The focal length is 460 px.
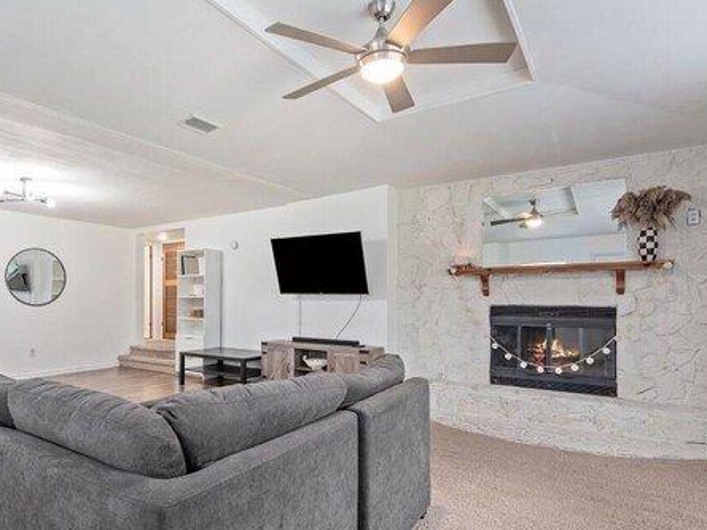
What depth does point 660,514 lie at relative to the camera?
2.76m

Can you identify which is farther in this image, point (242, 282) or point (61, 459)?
point (242, 282)

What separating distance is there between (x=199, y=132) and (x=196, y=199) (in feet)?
7.77

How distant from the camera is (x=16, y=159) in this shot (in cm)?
382

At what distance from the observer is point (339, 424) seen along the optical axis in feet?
5.56

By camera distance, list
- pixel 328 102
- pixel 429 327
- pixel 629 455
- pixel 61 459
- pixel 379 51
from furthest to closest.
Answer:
pixel 429 327 > pixel 629 455 > pixel 328 102 > pixel 379 51 > pixel 61 459

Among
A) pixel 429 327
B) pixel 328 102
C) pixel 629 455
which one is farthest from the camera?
pixel 429 327

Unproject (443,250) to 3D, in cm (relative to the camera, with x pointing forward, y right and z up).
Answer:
(513, 92, 14)

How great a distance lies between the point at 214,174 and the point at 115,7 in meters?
2.59

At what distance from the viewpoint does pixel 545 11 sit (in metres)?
2.17

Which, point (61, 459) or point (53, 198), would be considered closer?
point (61, 459)

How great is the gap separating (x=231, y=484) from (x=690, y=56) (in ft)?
9.79

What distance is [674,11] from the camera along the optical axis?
2.24 metres

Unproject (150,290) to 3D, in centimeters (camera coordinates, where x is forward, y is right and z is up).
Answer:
(827, -384, -48)

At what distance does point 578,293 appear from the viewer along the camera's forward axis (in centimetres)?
452

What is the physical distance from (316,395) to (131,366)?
6.51 m

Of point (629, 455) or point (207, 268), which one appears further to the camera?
point (207, 268)

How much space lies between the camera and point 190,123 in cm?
318

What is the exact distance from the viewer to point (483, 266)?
490 centimetres

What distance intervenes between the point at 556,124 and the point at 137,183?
154 inches

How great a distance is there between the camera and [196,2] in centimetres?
196

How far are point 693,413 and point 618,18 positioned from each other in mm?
3141

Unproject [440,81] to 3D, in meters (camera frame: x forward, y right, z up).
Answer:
(3.01, 0.51, 1.12)
